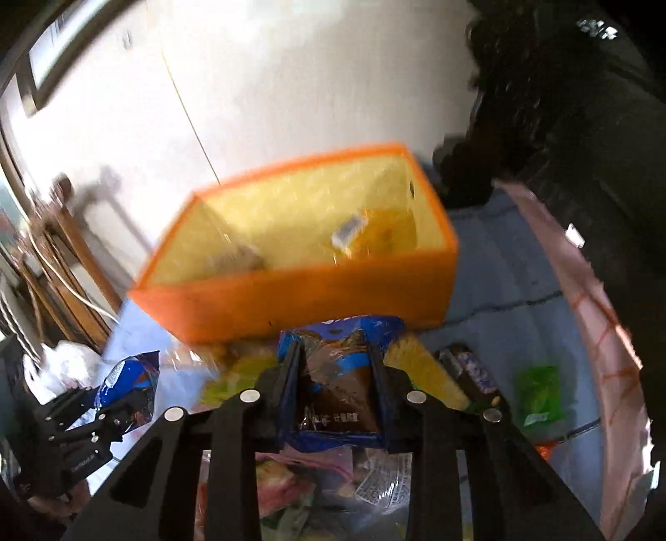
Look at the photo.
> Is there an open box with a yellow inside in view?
Yes, there is.
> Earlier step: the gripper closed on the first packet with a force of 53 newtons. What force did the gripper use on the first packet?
It used a force of 53 newtons.
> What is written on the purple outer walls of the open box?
The outer walls of the open box are orange, not purple, and no writing can be made out on them.
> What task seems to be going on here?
The robot seems to be picking up snack packets and putting them into the open box.
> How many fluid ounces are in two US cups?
16 fluid ounces
> The dark bar at (470, 371) — depth in millimeters? Reply in plain English.
It's roughly 198 mm from the lens.
